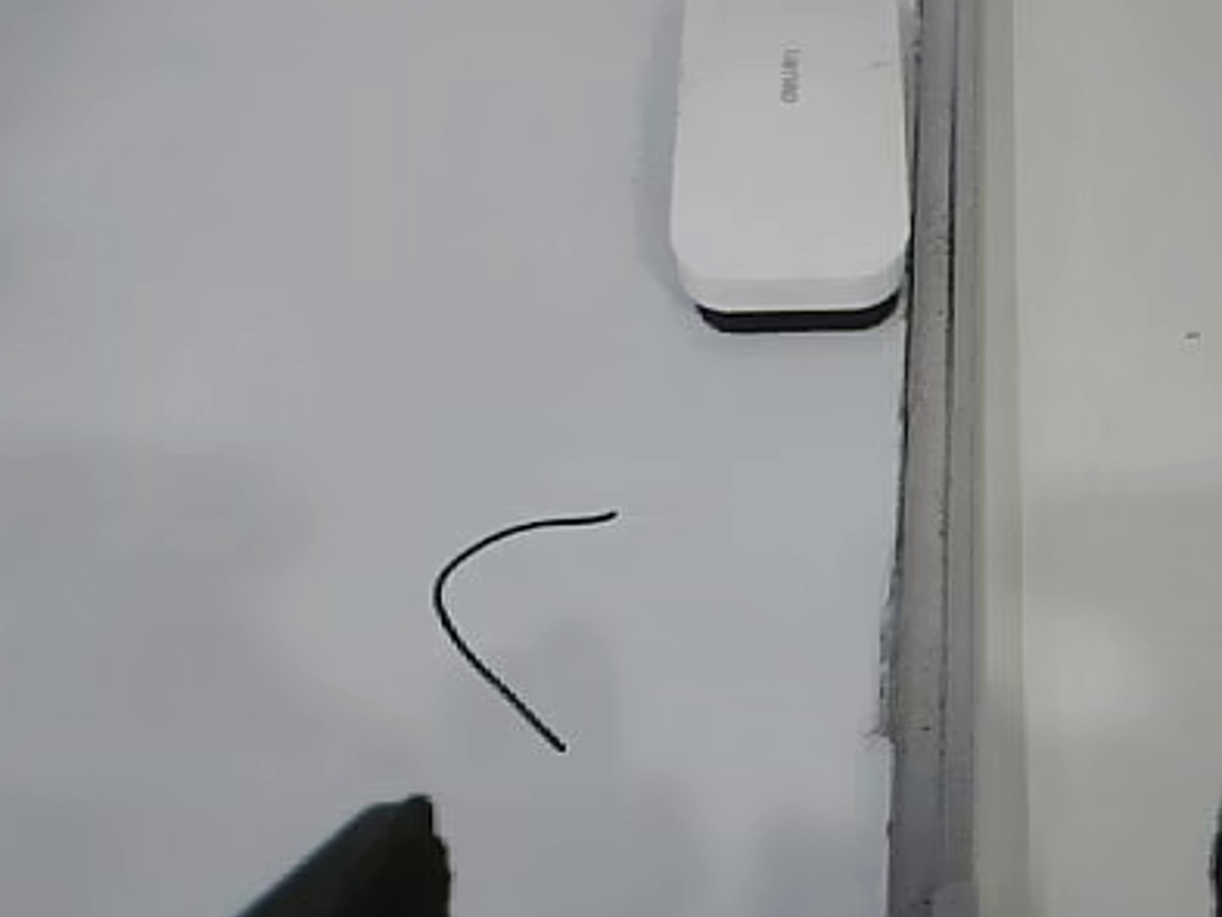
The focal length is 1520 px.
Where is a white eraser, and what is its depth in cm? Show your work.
Pixel: (791, 203)
Edges: (676, 150), (906, 150)
Size in pixels = 906 - 676 = 230 px
Real size: about 6.1 cm
Distance = focal length * real size / size in pixels = 1520 * 6.1 / 230 = 40.3 cm
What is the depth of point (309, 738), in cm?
33.5
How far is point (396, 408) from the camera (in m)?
0.39
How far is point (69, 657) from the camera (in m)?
0.35
